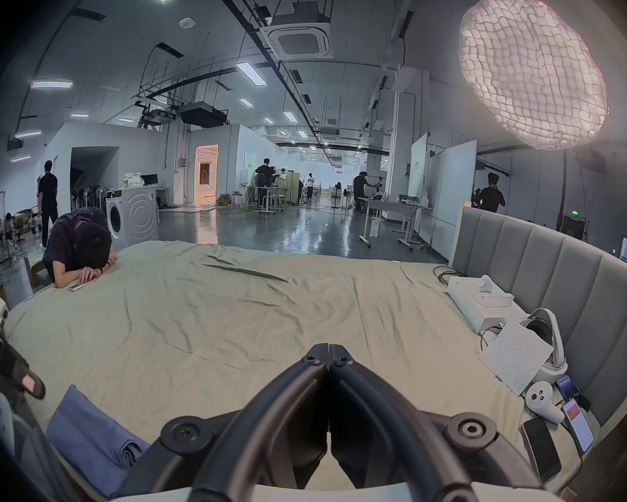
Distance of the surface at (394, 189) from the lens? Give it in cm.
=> Approximately 554.1 cm.
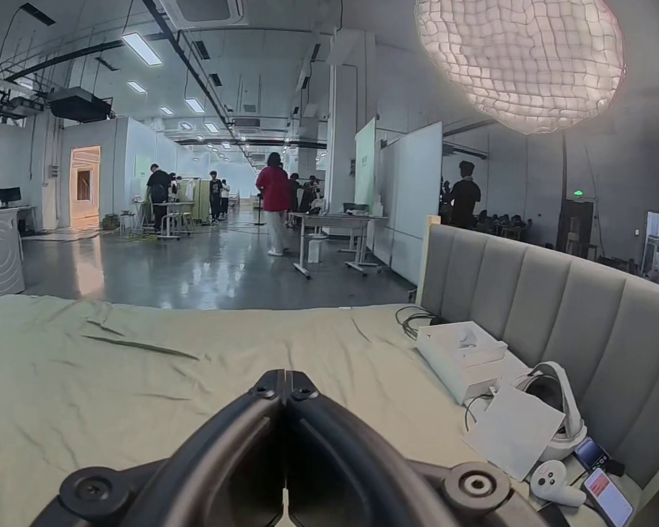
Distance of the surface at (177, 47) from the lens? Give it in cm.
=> Approximately 336.7 cm.
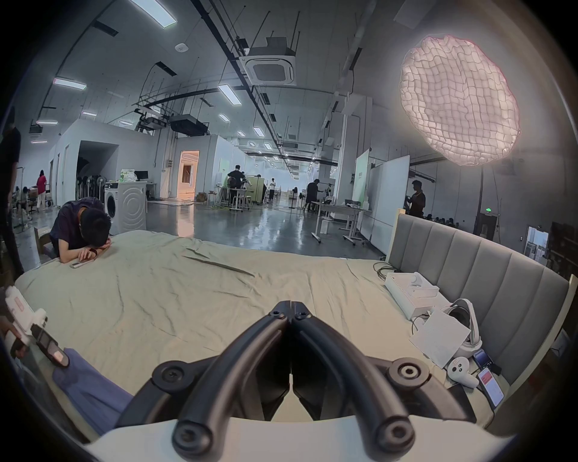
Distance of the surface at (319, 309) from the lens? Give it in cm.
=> Approximately 54.9 cm.
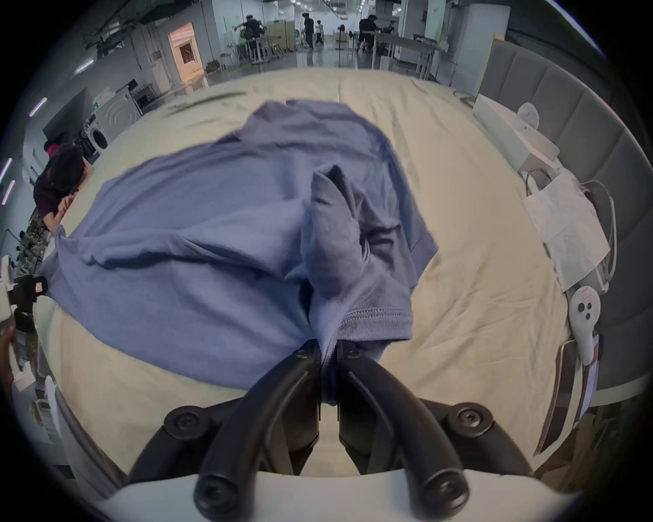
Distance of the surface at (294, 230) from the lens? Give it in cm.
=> Approximately 12.8 cm.
